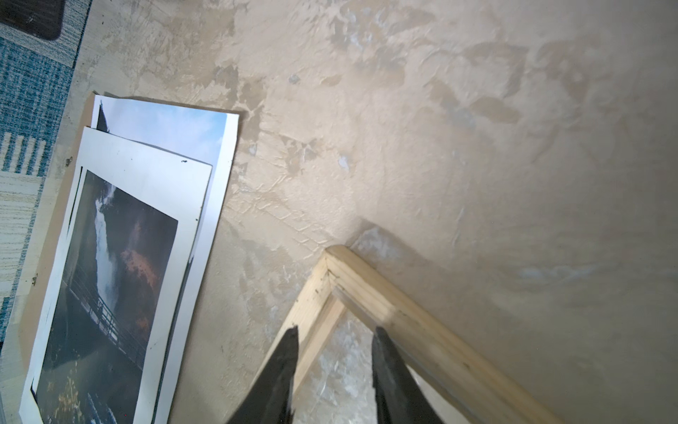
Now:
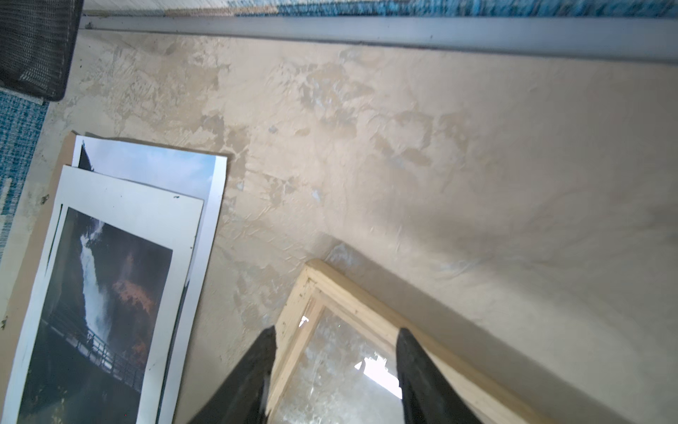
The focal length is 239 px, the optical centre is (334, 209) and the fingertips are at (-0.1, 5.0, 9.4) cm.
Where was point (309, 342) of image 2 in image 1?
[324, 349]
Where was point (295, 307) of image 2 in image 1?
[310, 305]
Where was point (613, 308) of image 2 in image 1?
out of view
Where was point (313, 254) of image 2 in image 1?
[336, 238]
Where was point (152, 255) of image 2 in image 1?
[158, 225]
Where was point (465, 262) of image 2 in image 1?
[568, 269]
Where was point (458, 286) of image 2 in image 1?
[553, 305]
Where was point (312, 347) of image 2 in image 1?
[328, 356]
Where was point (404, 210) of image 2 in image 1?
[469, 186]
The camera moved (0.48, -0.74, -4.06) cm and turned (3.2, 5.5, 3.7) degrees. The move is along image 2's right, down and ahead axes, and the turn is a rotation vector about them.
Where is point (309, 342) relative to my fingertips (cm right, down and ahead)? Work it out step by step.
Same point in image 1: (324, 349)
Lens distortion: small
Without the rotation = (324, 349) rotated by (-3.2, -5.5, -3.7) degrees = (310, 370)
Parallax in y = 370 - 342 = 28 px
Pixels from centre = 370 - 209 = 161 px
Depth = (focal length * move down - pixels from centre * move ahead) / parallax = (239 * (-0.74) - 161 * (-4.06)) / 28 = (-176.86 - (-653.66)) / 28 = 476.8 / 28 = 17.0 cm
Right of the camera ≈ -1.8 cm
Down from the camera ≈ 8.9 cm
From the fingertips = (right, down, depth) - fingertips = (-1.8, 8.9, 17.0) - (-0.1, 5.0, 9.4) = (-1.7, 3.9, 7.6) cm
If I closed now, would that point be between the fingertips? no
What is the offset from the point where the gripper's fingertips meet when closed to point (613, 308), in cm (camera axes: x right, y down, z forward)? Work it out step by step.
Same point in image 1: out of view, so can't triangulate
Depth ≈ 11.0 cm
Right of the camera ≈ 12.9 cm
Down from the camera ≈ 4.3 cm
From the fingertips = (right, down, depth) - fingertips = (12.9, 4.3, 11.0) - (-0.1, 5.0, 9.4) = (13.0, -0.7, 1.6) cm
If I closed now, would that point be between the fingertips? no
